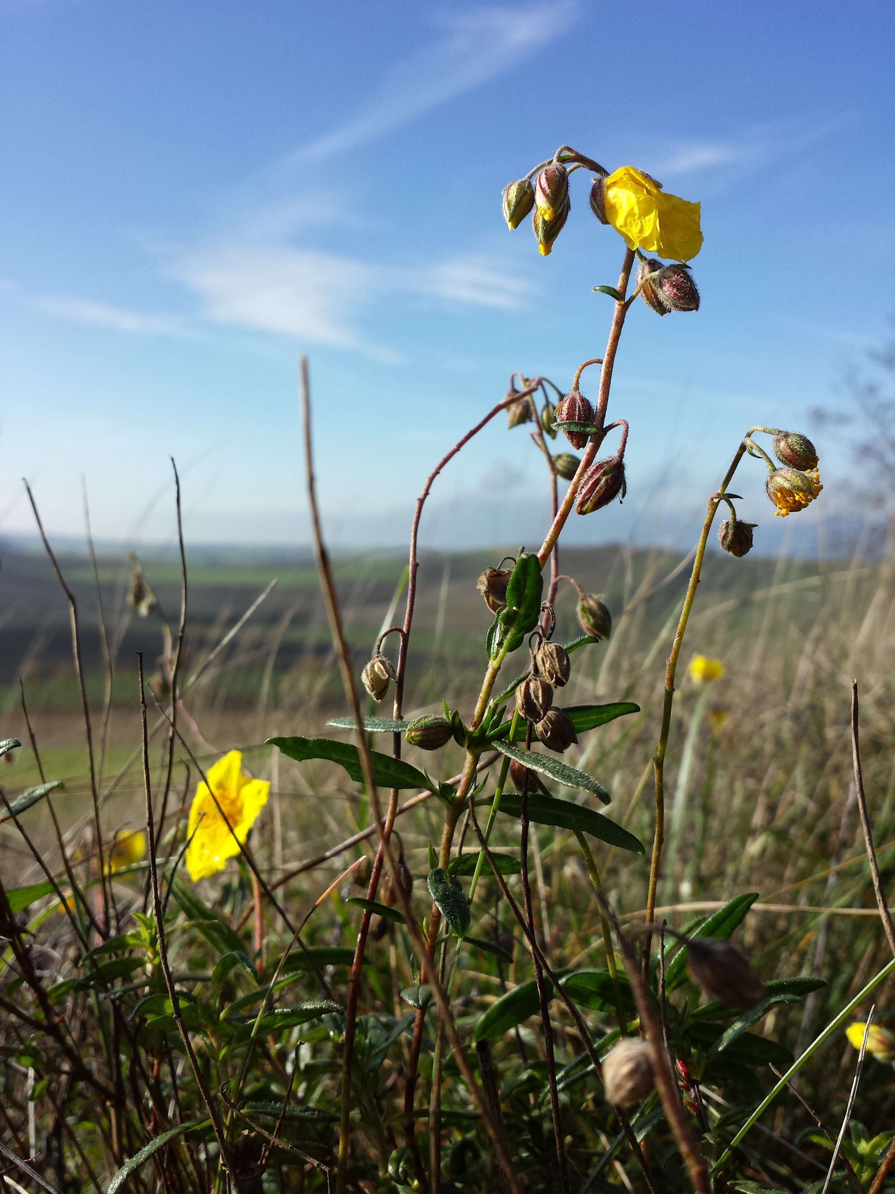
| the crumpled yellow petal located at (x=650, y=215) depth | 15.0 centimetres |
| the flowering stem located at (x=667, y=708) rearward offset from point (x=706, y=959) | 3.2 centimetres |
| depth reading for the dried seed capsule located at (x=724, y=972) | 11.5 centimetres |
| estimated depth of the narrow lanceolate leaf located at (x=352, y=761) | 15.5 centimetres |
| the flowering stem located at (x=667, y=708)–the dried seed capsule located at (x=724, y=972) distance | 4.0 centimetres |
| the crumpled yellow petal located at (x=650, y=215) to the narrow lanceolate leaf located at (x=352, y=761) dist | 8.1 centimetres |
